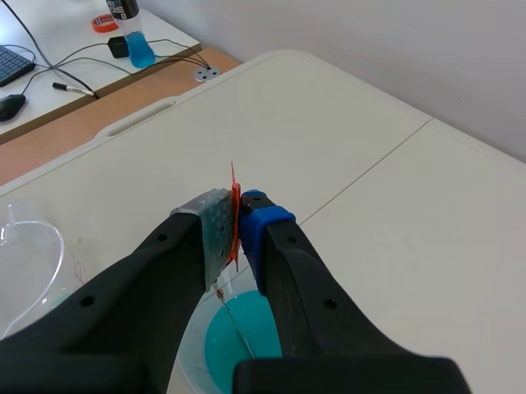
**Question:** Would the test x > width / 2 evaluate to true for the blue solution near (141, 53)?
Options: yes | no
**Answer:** no

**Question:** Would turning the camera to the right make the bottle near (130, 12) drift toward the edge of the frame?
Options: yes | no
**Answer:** yes

